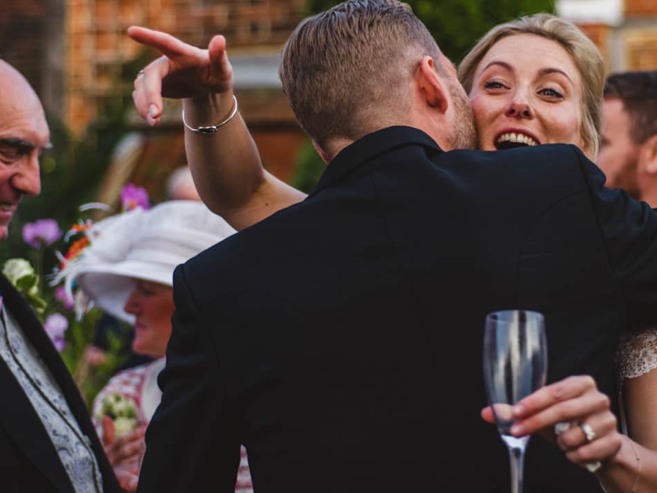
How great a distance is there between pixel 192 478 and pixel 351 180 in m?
0.60

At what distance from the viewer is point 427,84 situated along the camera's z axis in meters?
2.34

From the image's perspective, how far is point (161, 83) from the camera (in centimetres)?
261

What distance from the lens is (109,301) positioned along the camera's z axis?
4.42 m

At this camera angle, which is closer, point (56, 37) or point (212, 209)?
point (212, 209)

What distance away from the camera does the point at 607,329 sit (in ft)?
6.95

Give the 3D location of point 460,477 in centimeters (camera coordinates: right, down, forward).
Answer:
(22, 38, 207)

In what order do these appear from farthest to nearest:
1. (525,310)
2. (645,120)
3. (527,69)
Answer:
(645,120), (527,69), (525,310)

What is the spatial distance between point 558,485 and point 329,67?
86 centimetres

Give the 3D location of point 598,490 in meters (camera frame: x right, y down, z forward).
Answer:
(0.47, 0.42, 2.15)

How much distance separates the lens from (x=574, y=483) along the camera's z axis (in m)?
2.13

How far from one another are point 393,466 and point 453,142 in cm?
69

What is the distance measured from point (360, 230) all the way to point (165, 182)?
32.6 ft

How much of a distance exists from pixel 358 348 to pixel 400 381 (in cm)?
9

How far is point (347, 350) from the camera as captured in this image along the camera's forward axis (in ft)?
6.95

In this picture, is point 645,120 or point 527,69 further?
point 645,120

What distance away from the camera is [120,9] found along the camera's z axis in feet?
45.0

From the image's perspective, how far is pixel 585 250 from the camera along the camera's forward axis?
83.1 inches

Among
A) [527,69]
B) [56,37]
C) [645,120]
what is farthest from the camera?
[56,37]

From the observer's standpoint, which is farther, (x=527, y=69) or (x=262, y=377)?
(x=527, y=69)

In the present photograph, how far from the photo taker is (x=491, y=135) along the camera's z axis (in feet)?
9.51

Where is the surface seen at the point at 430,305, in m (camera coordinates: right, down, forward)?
(0.17, 0.10, 2.10)

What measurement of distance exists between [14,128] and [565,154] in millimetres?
1889
